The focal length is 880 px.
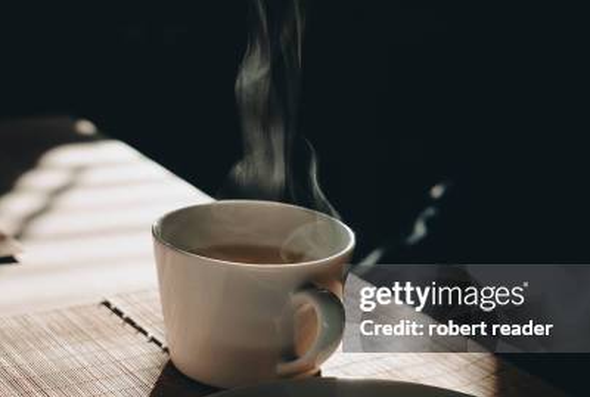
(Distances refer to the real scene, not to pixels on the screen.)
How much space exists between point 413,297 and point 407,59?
2230 millimetres

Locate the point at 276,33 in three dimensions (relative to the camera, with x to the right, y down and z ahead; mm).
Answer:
(-12, -107, 570)

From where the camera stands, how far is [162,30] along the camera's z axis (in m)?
2.76

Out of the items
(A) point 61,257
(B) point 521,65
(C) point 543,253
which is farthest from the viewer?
(B) point 521,65

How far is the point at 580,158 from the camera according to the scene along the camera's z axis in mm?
1714

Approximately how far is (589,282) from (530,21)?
1795mm

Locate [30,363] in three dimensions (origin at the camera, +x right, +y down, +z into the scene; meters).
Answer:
(-0.15, 0.09, 0.48)

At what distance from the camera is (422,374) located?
0.49 metres

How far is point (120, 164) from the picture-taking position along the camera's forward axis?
36.0 inches

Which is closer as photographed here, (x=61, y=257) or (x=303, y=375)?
(x=303, y=375)

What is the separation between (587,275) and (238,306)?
1.71 ft

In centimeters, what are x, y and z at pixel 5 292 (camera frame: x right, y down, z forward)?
(-19, 6, 59)

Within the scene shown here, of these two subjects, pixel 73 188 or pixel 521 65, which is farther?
pixel 521 65

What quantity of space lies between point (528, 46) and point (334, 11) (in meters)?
0.63

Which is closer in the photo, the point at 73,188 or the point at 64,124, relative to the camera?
the point at 73,188

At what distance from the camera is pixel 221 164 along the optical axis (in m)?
2.58

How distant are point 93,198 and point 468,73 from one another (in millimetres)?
2135

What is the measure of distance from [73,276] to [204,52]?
225cm

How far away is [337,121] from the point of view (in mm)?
2791

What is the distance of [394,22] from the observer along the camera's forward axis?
283cm

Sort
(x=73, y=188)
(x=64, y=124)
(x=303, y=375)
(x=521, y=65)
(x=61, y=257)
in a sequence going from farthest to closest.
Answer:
(x=521, y=65) > (x=64, y=124) > (x=73, y=188) > (x=61, y=257) > (x=303, y=375)

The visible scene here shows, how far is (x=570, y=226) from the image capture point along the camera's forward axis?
1432mm

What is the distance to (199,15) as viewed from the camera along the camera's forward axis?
9.07 feet
